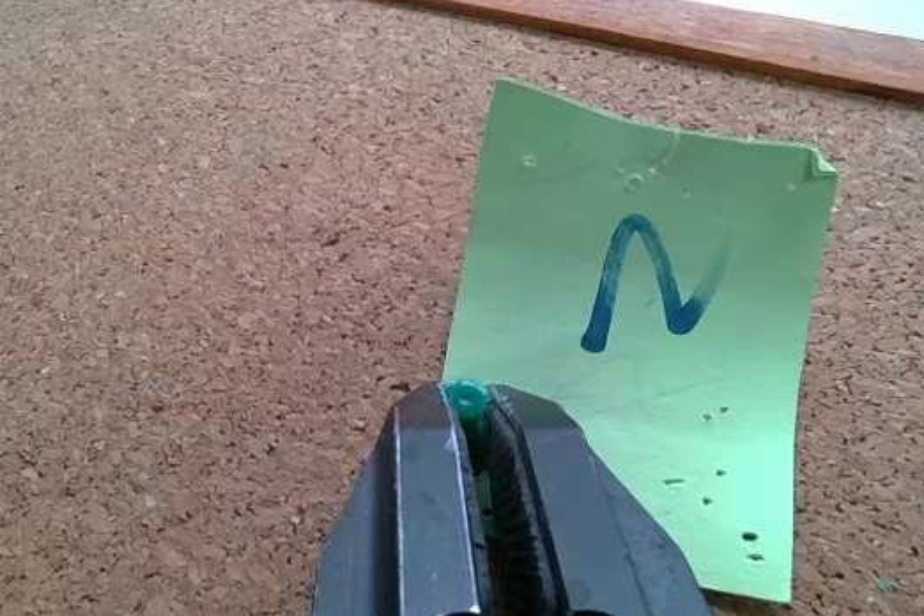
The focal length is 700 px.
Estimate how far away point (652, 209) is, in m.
0.105
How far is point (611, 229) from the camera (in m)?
0.106
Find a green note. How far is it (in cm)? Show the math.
Location: (641, 262)
Opposite edges: (456, 309), (800, 367)
Span in the image = sqrt((800 - 456)**2 + (367 - 309)**2) = 349 px
Physical span ~ 5.3 cm
Distance = focal length * physical span / span in the image = 700 * 5.3 / 349 = 10.6 cm
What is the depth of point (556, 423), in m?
0.083
